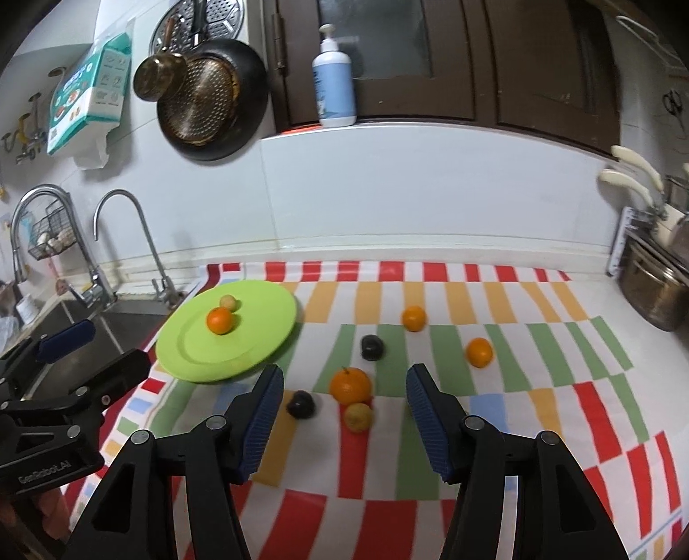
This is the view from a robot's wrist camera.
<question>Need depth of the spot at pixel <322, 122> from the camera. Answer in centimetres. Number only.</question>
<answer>39.2</answer>
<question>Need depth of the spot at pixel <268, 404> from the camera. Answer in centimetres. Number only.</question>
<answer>9.2</answer>
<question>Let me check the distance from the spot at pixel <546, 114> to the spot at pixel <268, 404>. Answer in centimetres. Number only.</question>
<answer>60.9</answer>
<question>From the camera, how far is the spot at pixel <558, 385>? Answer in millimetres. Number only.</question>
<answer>225</answer>
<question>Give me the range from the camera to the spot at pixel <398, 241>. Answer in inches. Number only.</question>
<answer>18.2</answer>
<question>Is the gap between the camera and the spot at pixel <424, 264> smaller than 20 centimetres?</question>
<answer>no</answer>
